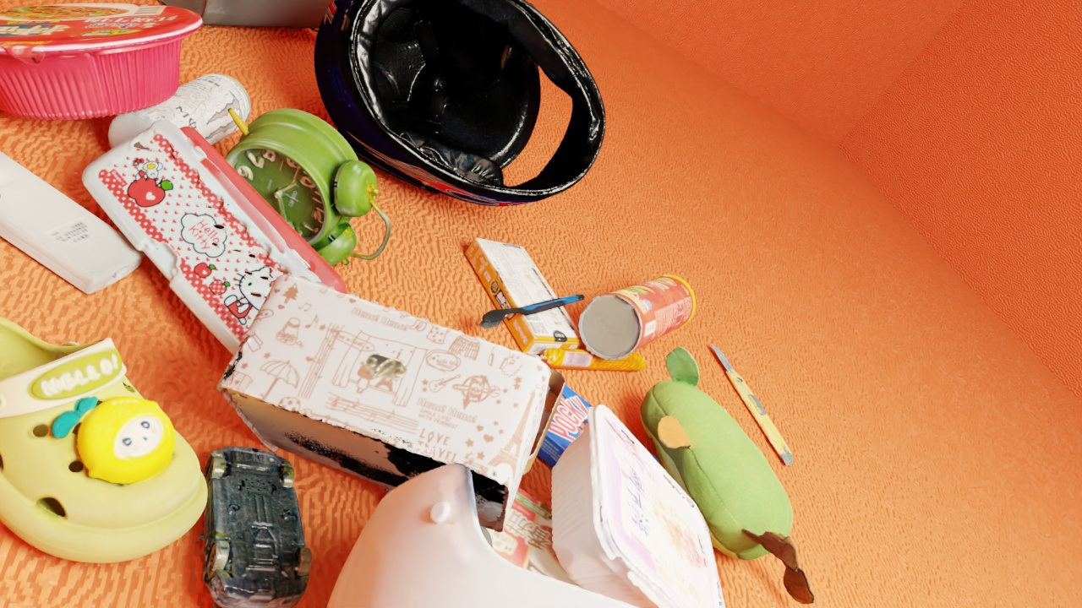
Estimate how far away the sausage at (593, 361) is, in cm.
82.5
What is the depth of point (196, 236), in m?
0.541
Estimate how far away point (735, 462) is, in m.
0.674
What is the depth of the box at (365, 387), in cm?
53.9
